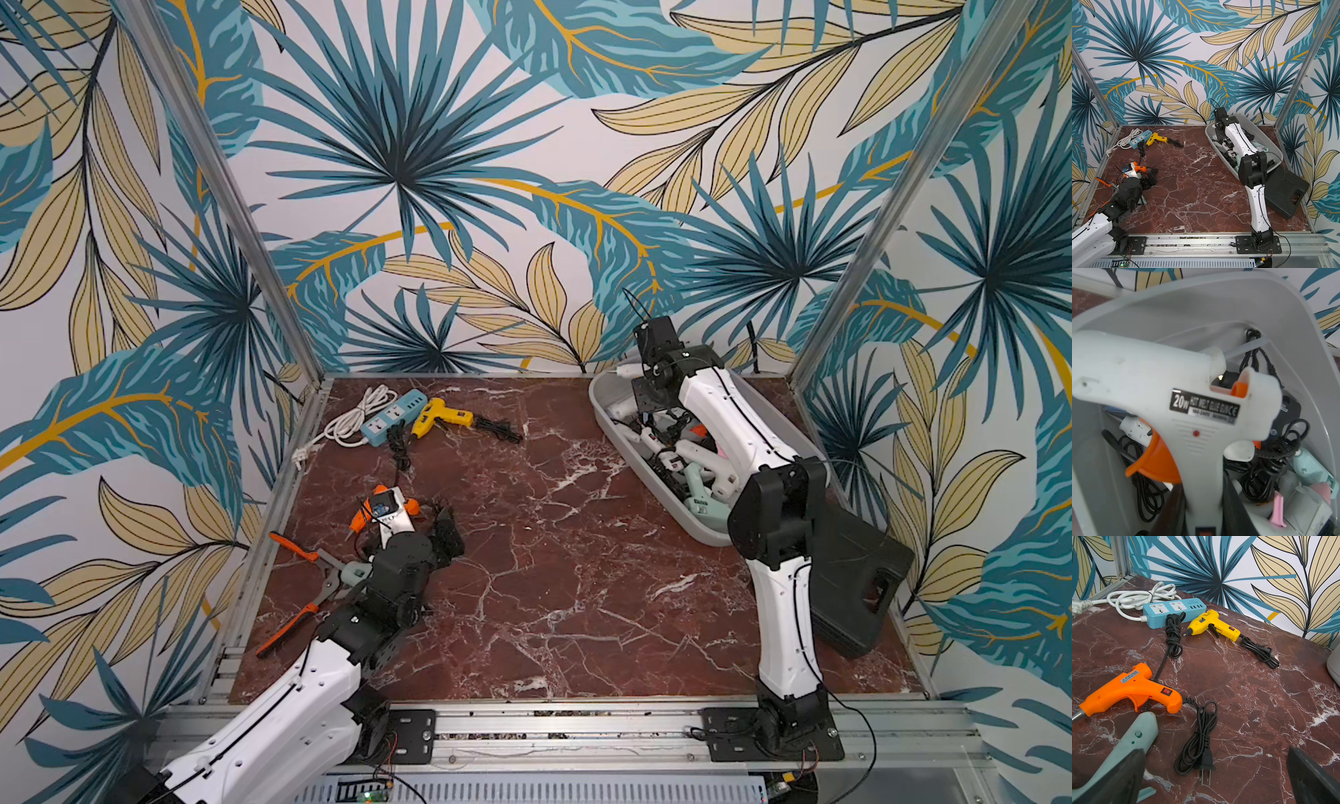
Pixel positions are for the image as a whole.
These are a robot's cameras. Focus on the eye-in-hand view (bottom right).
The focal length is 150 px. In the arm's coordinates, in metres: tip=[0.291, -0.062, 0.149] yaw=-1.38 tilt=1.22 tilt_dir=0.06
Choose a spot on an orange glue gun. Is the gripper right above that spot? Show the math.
Orange glue gun: at (1131, 691)
Going straight down, the gripper lands at: (1180, 783)
Offset right in the picture: about -0.090 m
Offset up in the picture: about 0.101 m
Picture right, in the arm's axes = (cos(yaw), sin(yaw)) = (cos(-1.38), sin(-1.38)) = (0.190, -0.982)
Picture up, in the arm's axes = (-sin(yaw), cos(yaw)) = (0.982, 0.190)
Move = offset right * picture right + offset up * picture up = -0.090 * (0.190, -0.982) + 0.101 * (0.982, 0.190) = (0.082, 0.108) m
Target = tip + move = (0.291, -0.062) + (0.082, 0.108) = (0.373, 0.046) m
Distance to move = sqrt(0.082^2 + 0.108^2) = 0.136 m
Lined up (within 0.02 m)? 0.136 >= 0.02, so no
